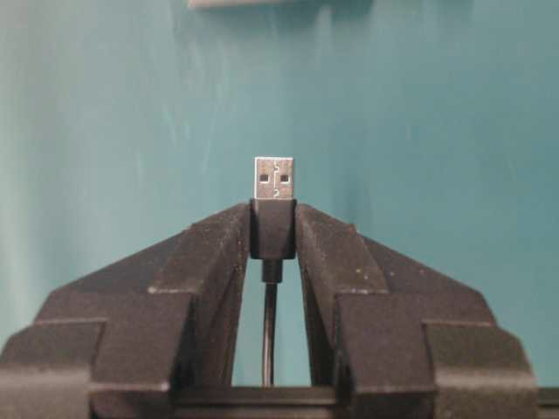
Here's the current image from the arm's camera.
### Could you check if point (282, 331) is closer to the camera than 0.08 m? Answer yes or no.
No.

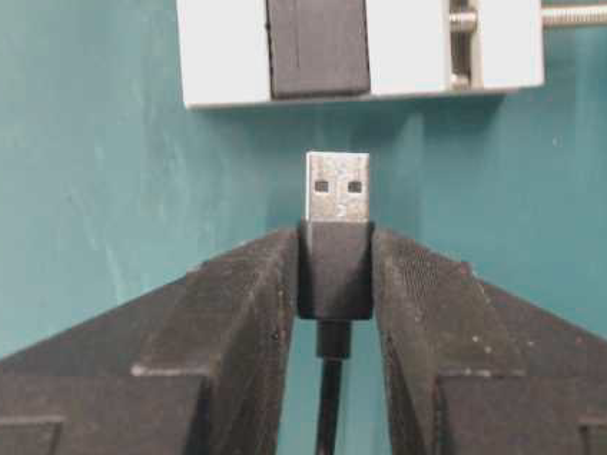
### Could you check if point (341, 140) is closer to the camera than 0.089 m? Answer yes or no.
No.

